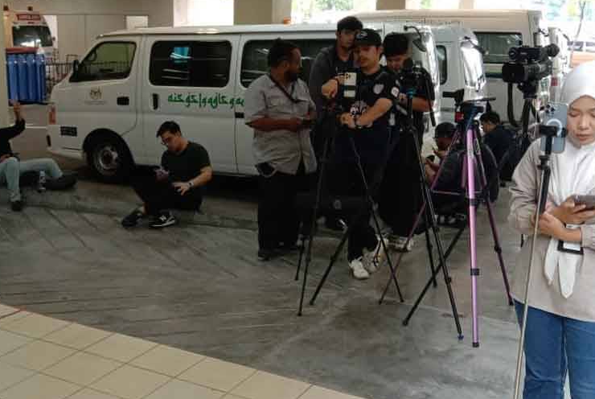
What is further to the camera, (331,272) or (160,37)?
(160,37)

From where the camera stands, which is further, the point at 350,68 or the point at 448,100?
the point at 448,100

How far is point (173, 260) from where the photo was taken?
6.19 metres

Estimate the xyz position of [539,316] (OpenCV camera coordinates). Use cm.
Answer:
(93, 45, 284)

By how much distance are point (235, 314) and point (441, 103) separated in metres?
4.14

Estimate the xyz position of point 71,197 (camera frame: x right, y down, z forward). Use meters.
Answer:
(-2.42, -0.02, 7.89)

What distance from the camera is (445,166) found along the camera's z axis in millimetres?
6187

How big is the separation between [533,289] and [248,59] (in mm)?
5221

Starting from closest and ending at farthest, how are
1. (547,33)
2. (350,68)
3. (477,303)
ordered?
(477,303)
(350,68)
(547,33)

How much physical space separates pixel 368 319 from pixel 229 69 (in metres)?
3.66

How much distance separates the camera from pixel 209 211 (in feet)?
24.0

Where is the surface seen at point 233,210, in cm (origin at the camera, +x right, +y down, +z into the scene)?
(-64, 11, 737)

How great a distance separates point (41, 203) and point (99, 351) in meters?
4.08

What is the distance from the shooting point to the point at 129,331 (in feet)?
15.4

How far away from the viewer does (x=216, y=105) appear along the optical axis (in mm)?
7643

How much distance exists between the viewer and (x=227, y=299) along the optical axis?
5.25 meters

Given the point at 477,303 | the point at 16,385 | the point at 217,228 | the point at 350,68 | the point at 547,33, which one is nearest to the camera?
the point at 16,385

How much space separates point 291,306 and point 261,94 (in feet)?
5.70

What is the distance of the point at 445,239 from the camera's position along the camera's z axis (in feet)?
21.9

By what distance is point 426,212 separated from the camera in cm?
500

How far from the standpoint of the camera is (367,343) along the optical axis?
14.8 feet

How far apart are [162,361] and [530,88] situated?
277 centimetres
